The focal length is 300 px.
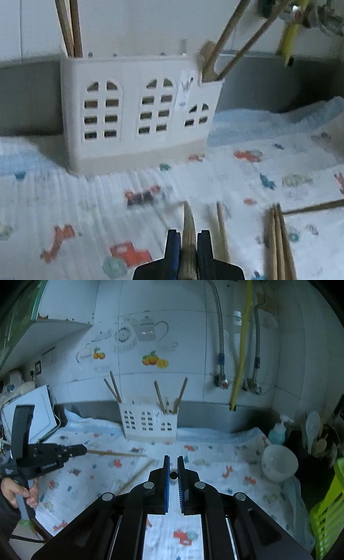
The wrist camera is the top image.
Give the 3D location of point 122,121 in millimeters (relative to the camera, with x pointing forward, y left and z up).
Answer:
(324, 54, 20)

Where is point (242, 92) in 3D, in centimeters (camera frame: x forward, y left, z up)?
(51.7, -12.4, 8.5)

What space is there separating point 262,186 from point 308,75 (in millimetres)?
334

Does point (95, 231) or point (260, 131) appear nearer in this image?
point (95, 231)

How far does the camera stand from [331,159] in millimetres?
441

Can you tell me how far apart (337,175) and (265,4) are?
301 millimetres

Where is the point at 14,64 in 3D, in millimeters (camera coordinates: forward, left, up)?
(347, 205, 101)

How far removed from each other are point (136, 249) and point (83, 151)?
0.128 m

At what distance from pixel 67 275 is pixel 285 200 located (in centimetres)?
26.1

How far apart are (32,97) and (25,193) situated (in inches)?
5.17

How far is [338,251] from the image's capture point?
27.9cm

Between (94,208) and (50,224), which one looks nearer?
(50,224)

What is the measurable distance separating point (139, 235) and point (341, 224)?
0.241m

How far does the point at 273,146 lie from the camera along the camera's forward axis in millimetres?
454

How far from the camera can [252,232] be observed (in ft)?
0.965

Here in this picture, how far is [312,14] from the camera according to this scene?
1.636ft

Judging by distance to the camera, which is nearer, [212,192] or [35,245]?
[35,245]

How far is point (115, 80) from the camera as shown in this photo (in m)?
0.292

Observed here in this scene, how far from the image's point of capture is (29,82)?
35.5 cm

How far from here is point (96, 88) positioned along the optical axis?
0.948 feet

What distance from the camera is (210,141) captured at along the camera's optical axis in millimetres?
439

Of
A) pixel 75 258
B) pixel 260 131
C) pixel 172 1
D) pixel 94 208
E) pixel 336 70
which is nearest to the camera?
pixel 75 258

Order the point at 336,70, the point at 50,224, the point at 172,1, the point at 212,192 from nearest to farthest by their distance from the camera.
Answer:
the point at 50,224 < the point at 212,192 < the point at 172,1 < the point at 336,70
